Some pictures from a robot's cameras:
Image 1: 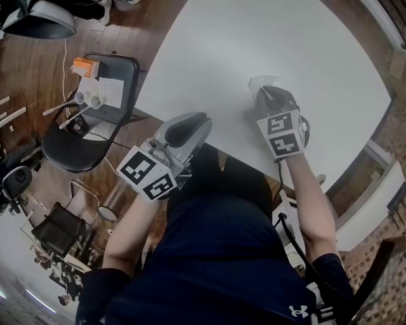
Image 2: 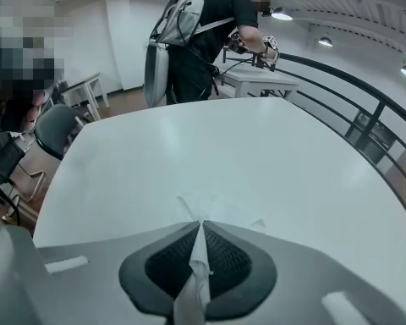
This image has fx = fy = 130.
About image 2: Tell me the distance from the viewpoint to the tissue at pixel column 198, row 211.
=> Around 12.7 centimetres
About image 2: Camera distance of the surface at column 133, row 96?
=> Around 283.4 centimetres
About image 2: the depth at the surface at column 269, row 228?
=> Around 11.3 centimetres
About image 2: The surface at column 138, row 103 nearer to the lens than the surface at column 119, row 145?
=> No
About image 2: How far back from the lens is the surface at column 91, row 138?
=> Around 20.8 centimetres
